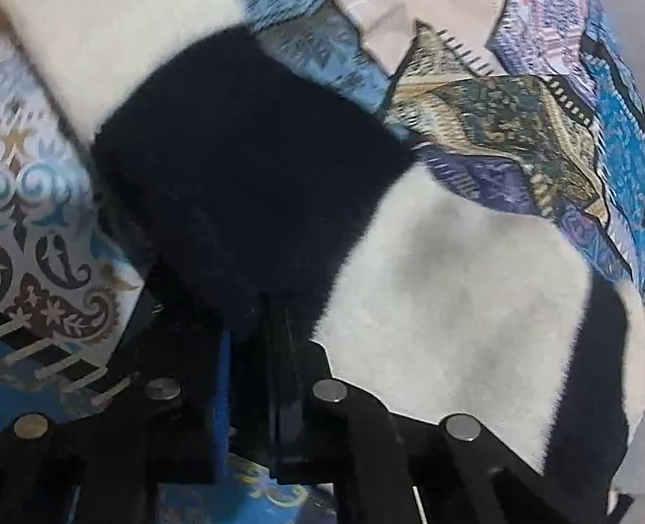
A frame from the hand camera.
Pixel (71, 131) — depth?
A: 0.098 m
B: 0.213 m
A
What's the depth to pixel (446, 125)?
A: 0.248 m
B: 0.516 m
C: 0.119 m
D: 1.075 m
A
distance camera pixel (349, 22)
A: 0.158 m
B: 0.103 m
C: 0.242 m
C
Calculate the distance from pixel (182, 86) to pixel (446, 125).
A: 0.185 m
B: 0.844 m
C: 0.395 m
A
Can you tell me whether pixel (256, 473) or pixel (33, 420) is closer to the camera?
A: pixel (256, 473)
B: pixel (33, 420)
B
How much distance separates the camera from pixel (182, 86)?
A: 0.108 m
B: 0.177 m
A
